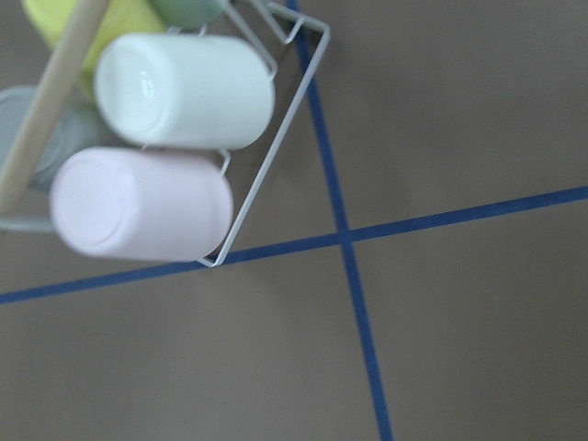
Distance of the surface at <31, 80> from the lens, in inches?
16.2 in from the camera.
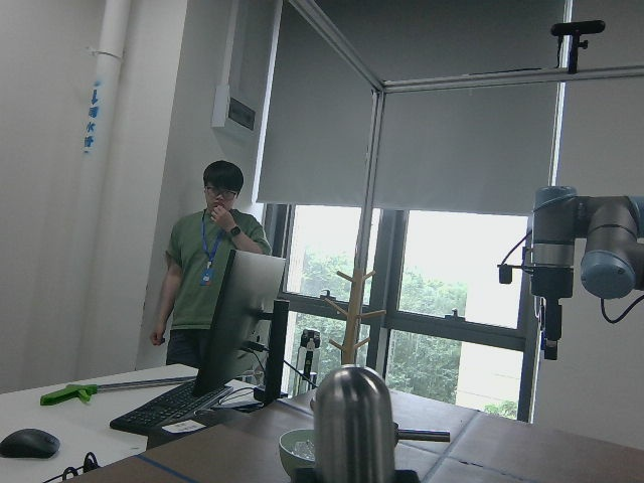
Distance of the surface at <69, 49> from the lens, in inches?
99.5 in from the camera.
